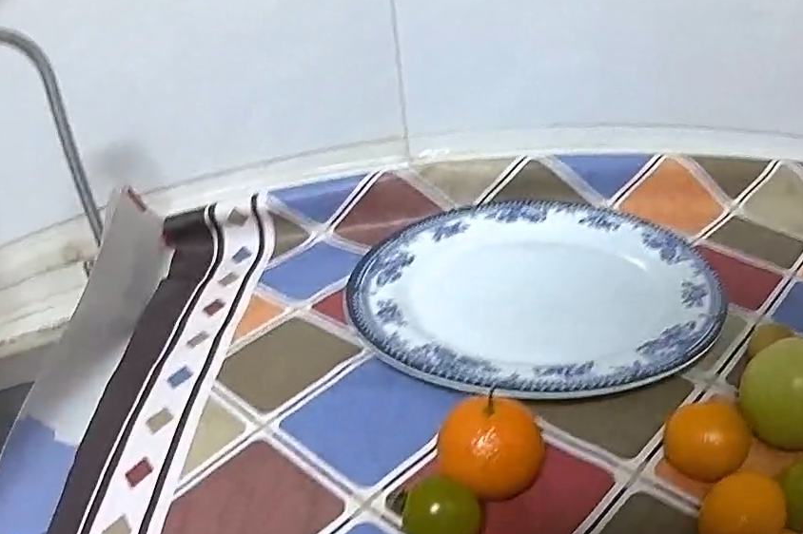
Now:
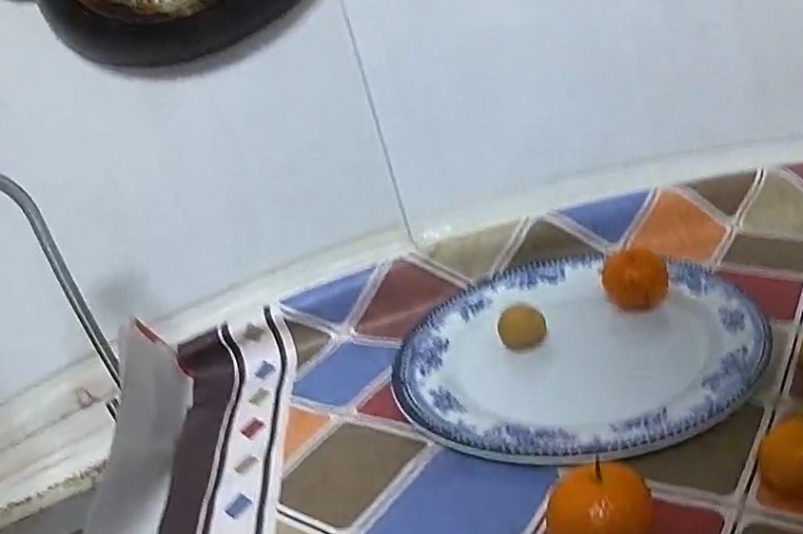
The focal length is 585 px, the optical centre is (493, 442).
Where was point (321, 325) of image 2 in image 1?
[302, 221]
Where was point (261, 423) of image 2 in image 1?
[222, 303]
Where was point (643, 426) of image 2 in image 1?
[564, 374]
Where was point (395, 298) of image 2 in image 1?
[377, 208]
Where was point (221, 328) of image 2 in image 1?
[208, 208]
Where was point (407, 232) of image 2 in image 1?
[405, 147]
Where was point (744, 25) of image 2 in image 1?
[791, 17]
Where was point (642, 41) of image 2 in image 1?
[680, 10]
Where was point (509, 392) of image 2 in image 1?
[450, 316]
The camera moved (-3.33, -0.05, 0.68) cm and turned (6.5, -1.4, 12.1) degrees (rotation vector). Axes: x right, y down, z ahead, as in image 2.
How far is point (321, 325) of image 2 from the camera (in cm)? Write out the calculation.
Same point in image 1: (302, 221)
Lens distortion: too large to triangulate
Depth by eye ≈ 41.5 cm
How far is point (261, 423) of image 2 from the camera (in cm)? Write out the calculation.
Same point in image 1: (222, 303)
Lens distortion: too large to triangulate
Depth by eye ≈ 35.9 cm
